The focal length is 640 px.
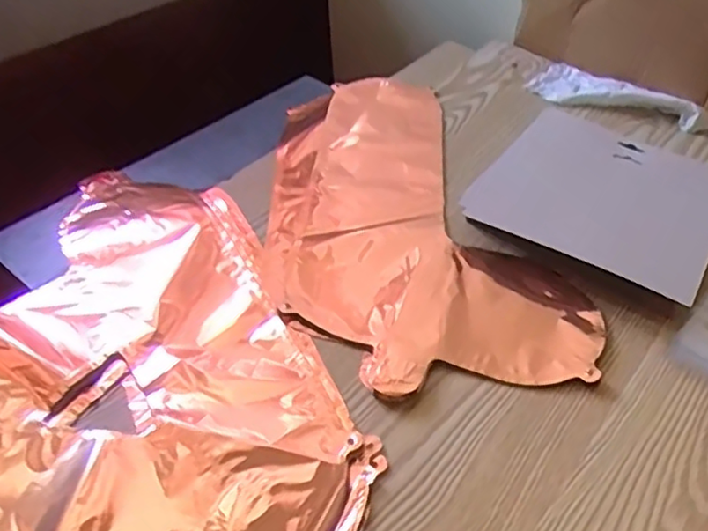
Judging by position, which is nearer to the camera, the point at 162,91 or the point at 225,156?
the point at 225,156

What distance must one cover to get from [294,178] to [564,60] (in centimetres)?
39.9

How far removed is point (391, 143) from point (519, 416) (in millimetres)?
342

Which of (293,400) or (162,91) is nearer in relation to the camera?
(293,400)

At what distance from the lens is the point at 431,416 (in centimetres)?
44.0

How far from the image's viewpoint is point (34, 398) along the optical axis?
45.4 centimetres

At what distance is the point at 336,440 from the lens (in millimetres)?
420

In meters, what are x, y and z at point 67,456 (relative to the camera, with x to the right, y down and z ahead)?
(-0.181, 0.121, 0.430)

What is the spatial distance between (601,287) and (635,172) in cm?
13.3

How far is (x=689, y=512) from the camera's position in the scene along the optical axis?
1.252 ft

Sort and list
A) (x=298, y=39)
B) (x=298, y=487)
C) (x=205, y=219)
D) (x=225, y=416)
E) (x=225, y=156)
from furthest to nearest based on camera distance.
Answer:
(x=298, y=39), (x=225, y=156), (x=205, y=219), (x=225, y=416), (x=298, y=487)

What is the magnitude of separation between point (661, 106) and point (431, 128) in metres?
0.265

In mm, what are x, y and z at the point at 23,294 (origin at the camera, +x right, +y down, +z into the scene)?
(-252, 22, 521)

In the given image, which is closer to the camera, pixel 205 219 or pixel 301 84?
pixel 205 219

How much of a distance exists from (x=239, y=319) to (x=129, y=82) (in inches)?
17.68

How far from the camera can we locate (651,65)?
0.723m

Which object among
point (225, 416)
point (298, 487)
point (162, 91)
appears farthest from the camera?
point (162, 91)

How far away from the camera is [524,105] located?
0.720m

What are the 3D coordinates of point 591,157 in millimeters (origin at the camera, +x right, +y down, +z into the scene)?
(225, -103, 590)

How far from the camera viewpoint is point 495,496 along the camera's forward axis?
39.7 centimetres

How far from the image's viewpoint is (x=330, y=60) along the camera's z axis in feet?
3.780

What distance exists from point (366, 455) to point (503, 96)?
1.586ft

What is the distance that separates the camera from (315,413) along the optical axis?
435 mm
